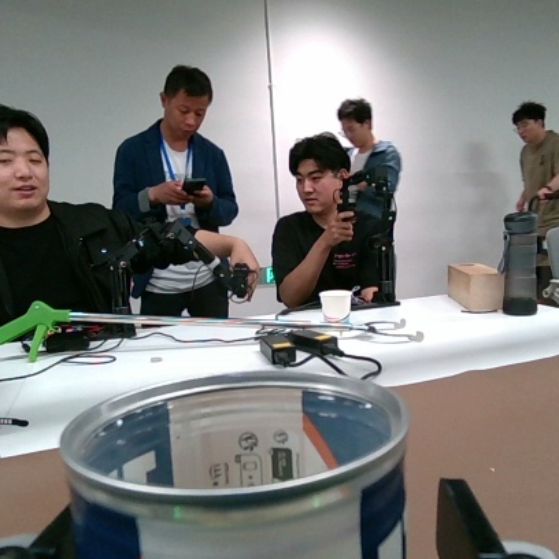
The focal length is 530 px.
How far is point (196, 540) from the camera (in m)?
0.095
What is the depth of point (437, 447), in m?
0.566
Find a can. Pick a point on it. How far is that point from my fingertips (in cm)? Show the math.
Where the fingertips would meet: pixel (281, 509), depth: about 16.4 cm
Can: pixel (239, 498), depth: about 9.6 cm
Forward = object depth - fingertip depth = 9.6 - 16.4 = -6.8 cm
Right of the fingertips: about -0.3 cm
Down from the fingertips: about -2.8 cm
Distance = sqrt(forward^2 + right^2 + down^2) = sqrt((-6.8)^2 + (-0.3)^2 + (-2.8)^2) = 7.4 cm
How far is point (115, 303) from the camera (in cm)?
135.1
